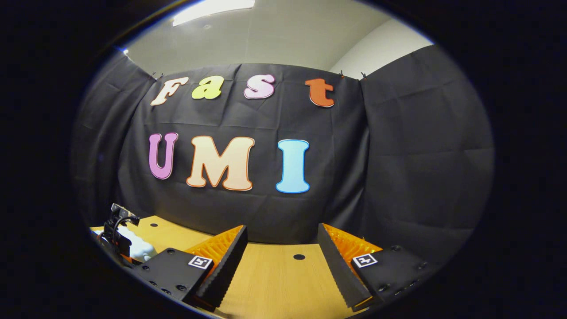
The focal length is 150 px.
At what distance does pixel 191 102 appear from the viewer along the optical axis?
68.5 cm

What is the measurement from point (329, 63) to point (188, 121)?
7.872ft

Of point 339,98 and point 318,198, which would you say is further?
point 339,98

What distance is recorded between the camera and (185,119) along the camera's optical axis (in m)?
0.660

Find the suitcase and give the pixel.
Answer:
(139, 248)

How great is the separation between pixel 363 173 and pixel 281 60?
234.6 cm

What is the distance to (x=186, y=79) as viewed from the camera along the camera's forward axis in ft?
2.344

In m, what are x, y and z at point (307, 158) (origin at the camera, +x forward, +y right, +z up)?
(0.728, 0.123, 0.027)

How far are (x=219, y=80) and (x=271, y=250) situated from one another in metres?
1.193

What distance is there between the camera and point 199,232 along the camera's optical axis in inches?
23.94

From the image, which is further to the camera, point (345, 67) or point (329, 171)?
point (345, 67)

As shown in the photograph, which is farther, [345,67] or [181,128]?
[345,67]

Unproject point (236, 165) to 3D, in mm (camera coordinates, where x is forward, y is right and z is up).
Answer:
(672, -235, -16)

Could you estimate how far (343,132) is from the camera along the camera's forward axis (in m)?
0.777

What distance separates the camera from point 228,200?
644mm

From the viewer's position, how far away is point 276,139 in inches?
28.57

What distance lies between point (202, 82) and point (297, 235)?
126.3cm

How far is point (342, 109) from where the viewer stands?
32.11 inches
